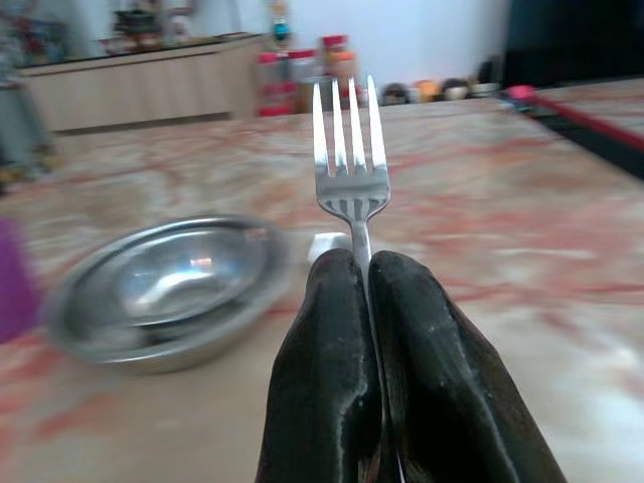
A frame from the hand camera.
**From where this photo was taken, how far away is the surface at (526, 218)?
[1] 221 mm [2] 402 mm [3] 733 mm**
[2]

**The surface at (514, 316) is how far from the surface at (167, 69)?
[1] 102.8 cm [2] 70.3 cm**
[1]

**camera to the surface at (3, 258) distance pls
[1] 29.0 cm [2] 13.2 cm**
[1]

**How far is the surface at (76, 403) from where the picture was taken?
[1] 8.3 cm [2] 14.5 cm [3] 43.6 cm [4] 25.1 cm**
[4]

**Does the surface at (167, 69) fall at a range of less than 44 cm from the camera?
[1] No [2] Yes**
[1]

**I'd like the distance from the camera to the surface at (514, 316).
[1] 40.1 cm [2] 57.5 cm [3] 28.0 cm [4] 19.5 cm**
[3]

